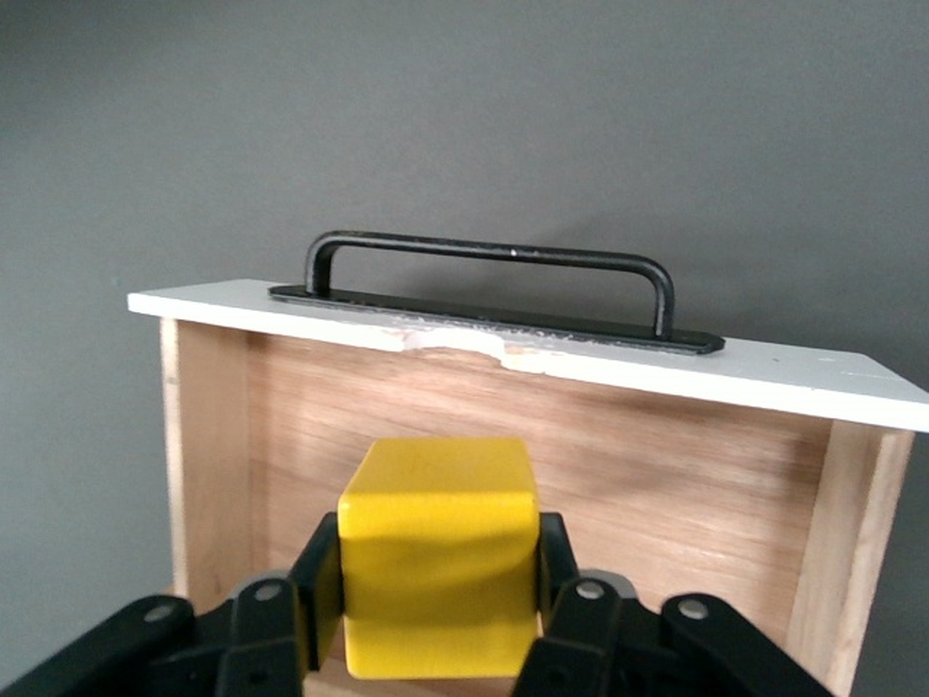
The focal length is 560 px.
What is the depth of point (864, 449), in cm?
19.8
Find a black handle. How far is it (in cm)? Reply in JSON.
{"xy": [321, 253], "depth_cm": 25.5}
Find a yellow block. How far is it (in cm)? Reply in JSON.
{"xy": [437, 511], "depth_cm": 13.6}
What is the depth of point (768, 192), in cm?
32.1
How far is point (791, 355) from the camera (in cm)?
23.0
